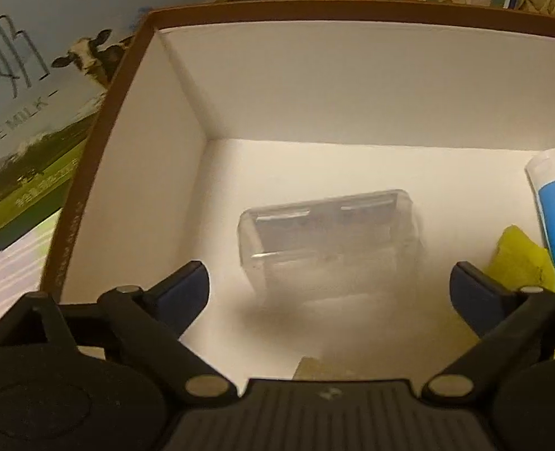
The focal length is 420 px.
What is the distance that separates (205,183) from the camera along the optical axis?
0.274m

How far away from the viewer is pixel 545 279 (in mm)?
200

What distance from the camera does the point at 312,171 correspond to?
0.877 feet

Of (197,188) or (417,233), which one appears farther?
(197,188)

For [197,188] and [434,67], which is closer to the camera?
[434,67]

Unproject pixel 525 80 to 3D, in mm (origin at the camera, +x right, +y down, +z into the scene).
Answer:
(133, -76, 185)

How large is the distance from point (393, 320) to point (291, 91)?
0.143 m

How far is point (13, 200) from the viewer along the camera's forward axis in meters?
0.252

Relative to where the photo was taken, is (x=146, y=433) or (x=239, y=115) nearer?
(x=146, y=433)

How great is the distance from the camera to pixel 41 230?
0.283 meters

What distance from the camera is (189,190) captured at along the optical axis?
264 mm

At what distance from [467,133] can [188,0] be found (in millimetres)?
190

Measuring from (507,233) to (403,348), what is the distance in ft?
0.297

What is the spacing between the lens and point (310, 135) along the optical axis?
267mm

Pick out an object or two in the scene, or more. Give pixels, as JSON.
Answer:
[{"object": "clear plastic case", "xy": [334, 241]}]

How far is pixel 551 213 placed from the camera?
20.9 cm

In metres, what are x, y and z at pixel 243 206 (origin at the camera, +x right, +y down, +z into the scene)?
(-0.022, -0.012, 0.265)
